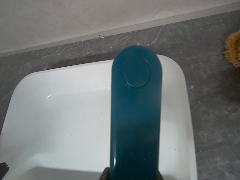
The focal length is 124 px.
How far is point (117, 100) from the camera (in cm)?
7.3
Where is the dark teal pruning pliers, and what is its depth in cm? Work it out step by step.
Pixel: (135, 107)
Endpoints: (110, 129), (159, 130)
Span in the image = √((159 - 110)² + (130 - 129)²) = 49 px
Physical span ≈ 3.0 cm
Depth = focal length · physical span / span in the image = 124 · 3.0 / 49 = 7.6 cm
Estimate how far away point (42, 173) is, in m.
0.277
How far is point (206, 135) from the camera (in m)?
0.227
